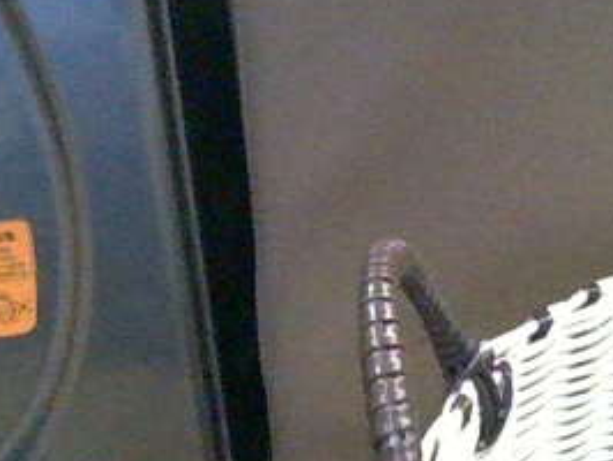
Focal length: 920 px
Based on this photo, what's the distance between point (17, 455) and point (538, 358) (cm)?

approximately 27.8 centimetres

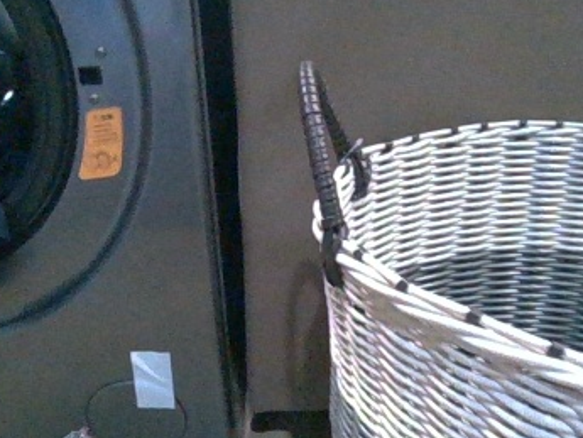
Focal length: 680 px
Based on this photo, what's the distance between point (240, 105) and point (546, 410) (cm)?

approximately 33.7 centimetres

